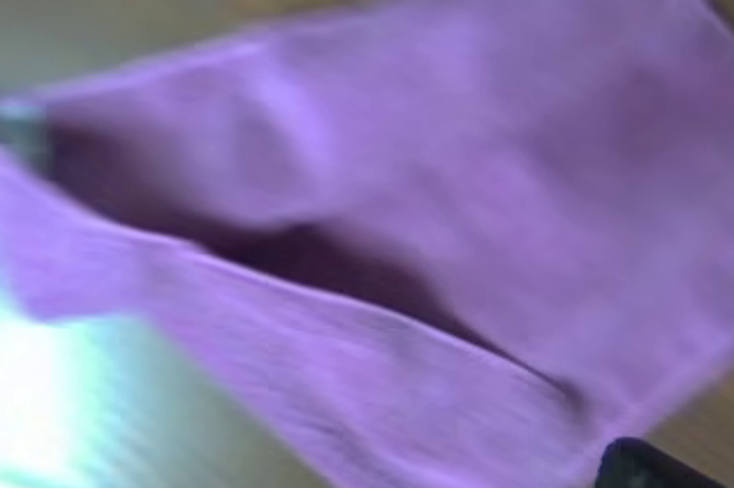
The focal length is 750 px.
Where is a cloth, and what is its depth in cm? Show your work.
Location: (461, 204)
Edge pixels: (195, 356), (733, 36)
Apparent span = √((733 − 195)² + (356 − 36)²) = 626 px
True span ≈ 22.6 cm
Depth = focal length × true span / apparent span = 750 × 22.6 / 626 = 27.1 cm
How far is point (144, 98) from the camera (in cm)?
28.4
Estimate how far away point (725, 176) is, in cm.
26.6
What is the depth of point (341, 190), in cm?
28.1
